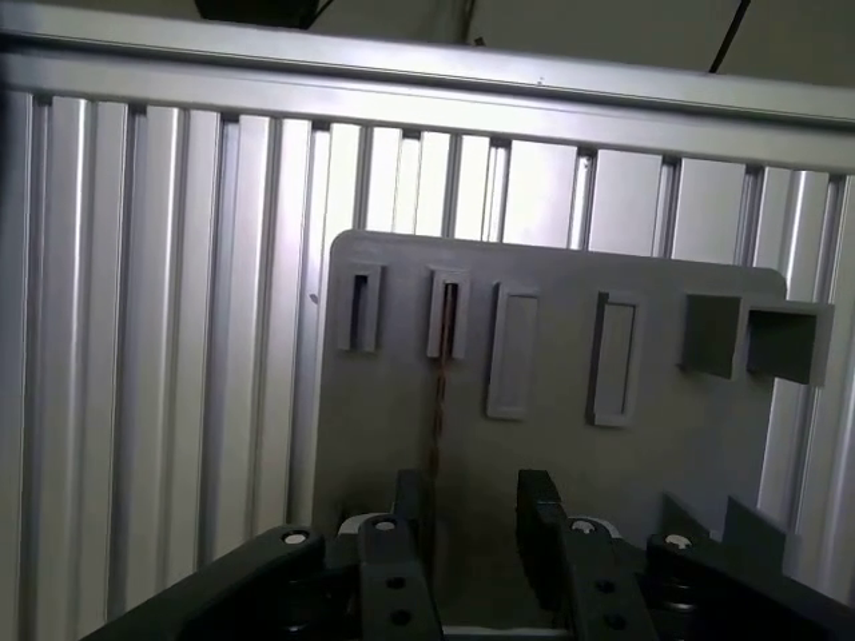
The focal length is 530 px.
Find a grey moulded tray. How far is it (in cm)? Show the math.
Position in the image: (612, 373)
Endpoints: (320, 419), (761, 459)
Size in the image = √((761 − 320)² + (459 − 419)²) = 443 px
Real size ≈ 20.6 cm
Depth = focal length × real size / size in the image = 530 × 20.6 / 443 = 24.6 cm
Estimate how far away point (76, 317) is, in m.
0.232
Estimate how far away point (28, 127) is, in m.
0.225
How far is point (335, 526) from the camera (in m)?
0.234
